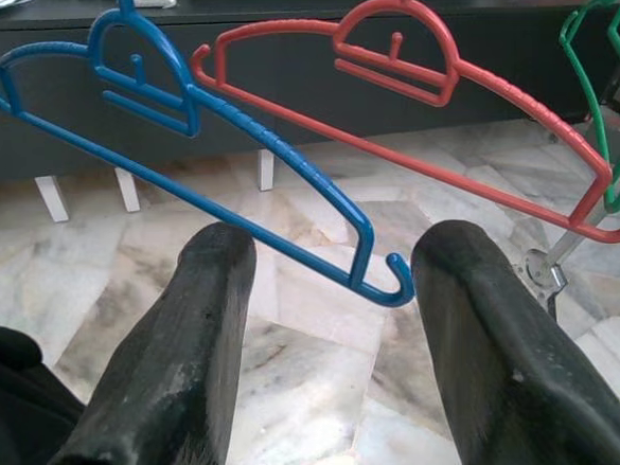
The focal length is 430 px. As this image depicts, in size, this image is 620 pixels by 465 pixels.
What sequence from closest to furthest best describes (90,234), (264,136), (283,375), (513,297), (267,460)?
1. (513,297)
2. (264,136)
3. (267,460)
4. (283,375)
5. (90,234)

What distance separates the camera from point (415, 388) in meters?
0.858

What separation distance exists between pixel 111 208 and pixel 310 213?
22.47 inches

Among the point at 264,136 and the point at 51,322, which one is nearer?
the point at 264,136

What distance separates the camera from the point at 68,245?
107.6 centimetres

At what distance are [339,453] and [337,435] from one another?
0.032m

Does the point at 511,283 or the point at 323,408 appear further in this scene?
the point at 323,408

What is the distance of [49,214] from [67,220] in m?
0.063

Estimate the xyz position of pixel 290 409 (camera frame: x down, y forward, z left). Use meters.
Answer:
(0.338, 0.806, 0.036)

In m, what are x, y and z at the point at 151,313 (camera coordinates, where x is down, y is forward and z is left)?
(0.013, 0.067, 0.025)

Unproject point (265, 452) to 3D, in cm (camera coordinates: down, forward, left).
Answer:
(39.0, 74.3, 7.9)

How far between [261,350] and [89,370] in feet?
1.126

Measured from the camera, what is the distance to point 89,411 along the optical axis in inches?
2.46

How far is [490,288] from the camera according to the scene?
73 mm

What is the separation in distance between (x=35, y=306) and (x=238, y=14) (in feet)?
2.568

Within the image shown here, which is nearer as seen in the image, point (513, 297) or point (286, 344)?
point (513, 297)

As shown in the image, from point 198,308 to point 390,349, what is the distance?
90.9 centimetres

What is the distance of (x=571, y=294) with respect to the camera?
3.549 feet

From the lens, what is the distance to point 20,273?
0.999 meters

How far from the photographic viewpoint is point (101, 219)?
115.4 cm

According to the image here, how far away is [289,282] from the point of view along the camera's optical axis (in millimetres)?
1036

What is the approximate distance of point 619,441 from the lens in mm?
61

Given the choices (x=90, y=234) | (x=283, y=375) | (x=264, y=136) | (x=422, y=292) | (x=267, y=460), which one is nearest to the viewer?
(x=422, y=292)
